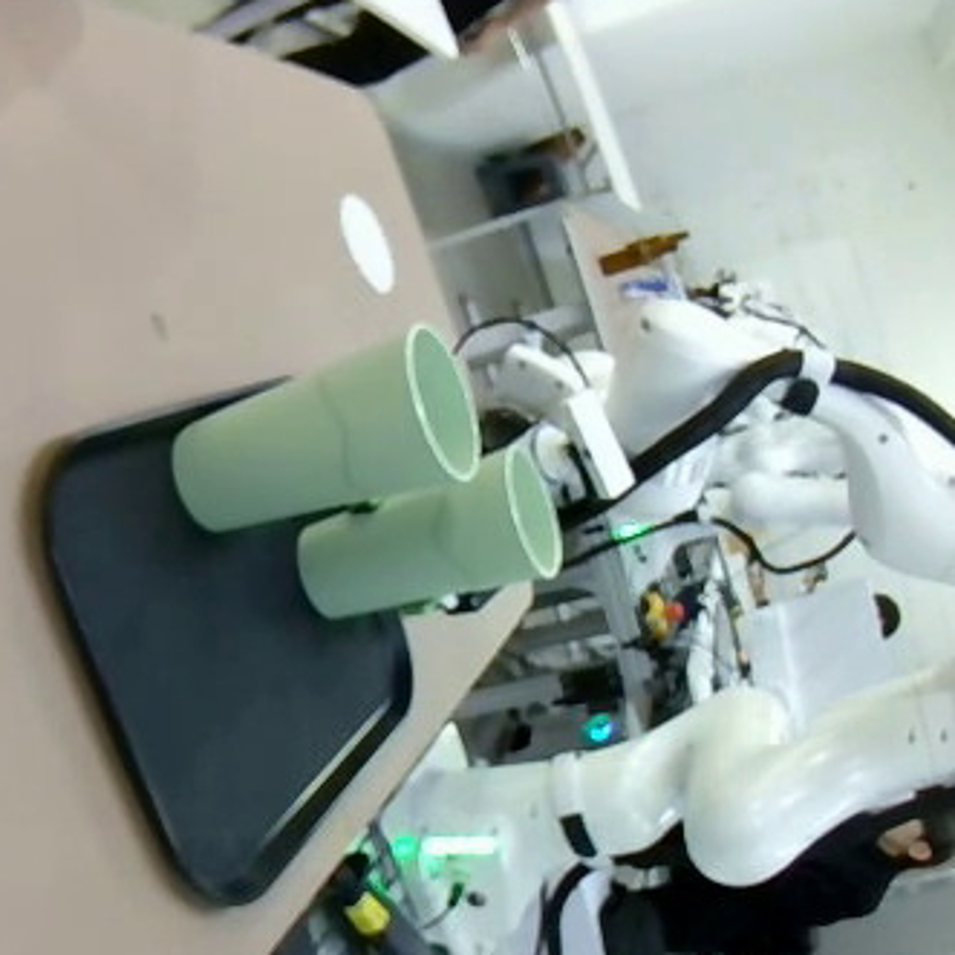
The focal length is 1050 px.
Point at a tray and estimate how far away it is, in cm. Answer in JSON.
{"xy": [220, 696], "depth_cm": 59.0}
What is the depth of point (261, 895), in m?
0.545
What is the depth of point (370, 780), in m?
0.724
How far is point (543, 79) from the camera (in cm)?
351.3
